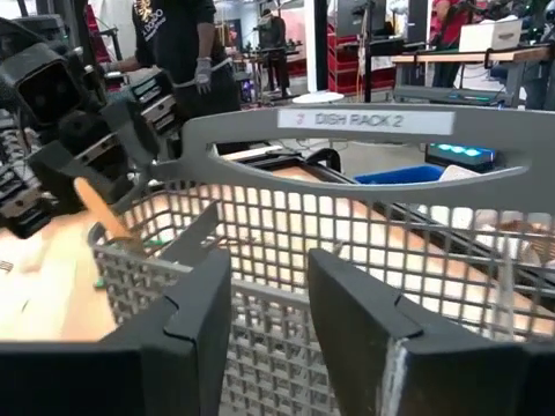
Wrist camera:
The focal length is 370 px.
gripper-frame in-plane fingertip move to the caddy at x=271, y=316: Right by 0.9 cm; down by 6.9 cm.
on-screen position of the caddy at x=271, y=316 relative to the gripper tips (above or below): Below.
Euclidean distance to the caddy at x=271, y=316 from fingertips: 9.9 cm.
